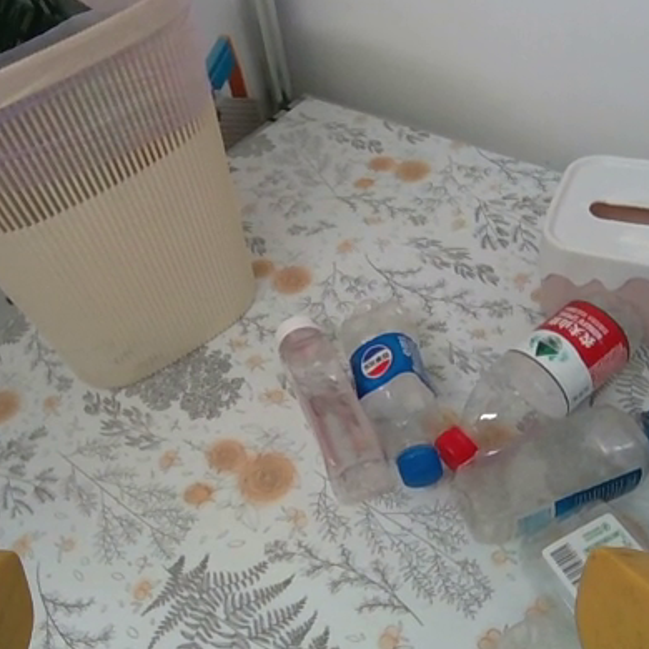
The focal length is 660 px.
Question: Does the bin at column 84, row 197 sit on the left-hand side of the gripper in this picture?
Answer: Yes.

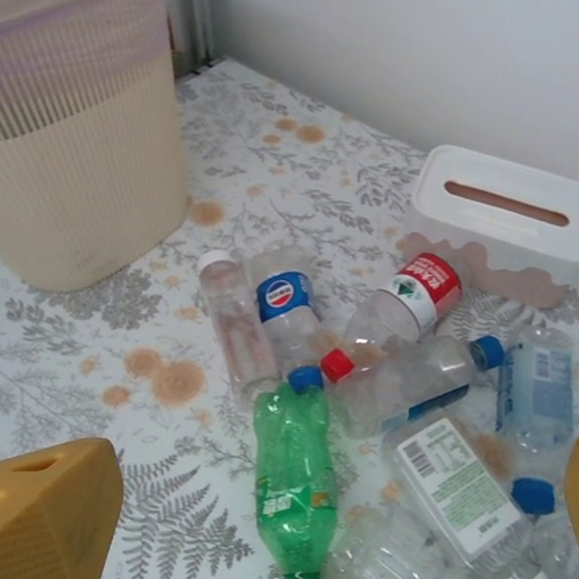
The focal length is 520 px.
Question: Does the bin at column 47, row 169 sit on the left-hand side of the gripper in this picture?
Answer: Yes.

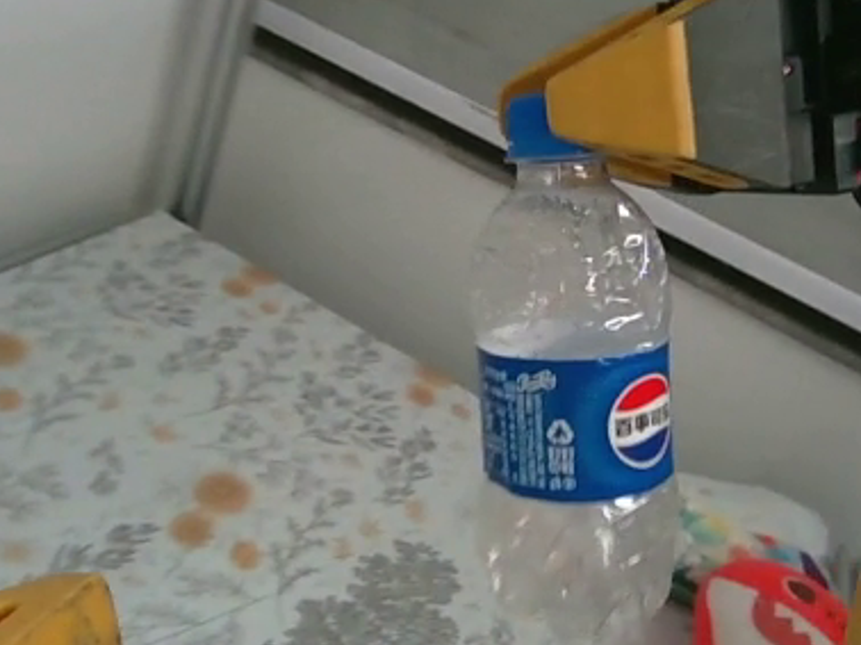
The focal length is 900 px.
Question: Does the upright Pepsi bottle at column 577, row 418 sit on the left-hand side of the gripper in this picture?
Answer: No.

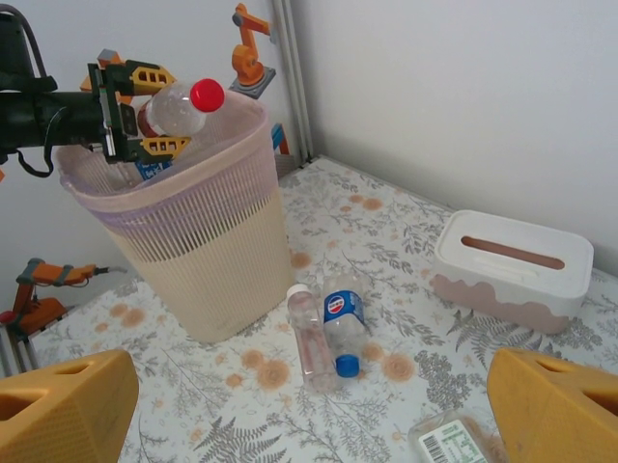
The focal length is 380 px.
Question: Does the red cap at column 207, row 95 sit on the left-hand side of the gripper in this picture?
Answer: Yes.

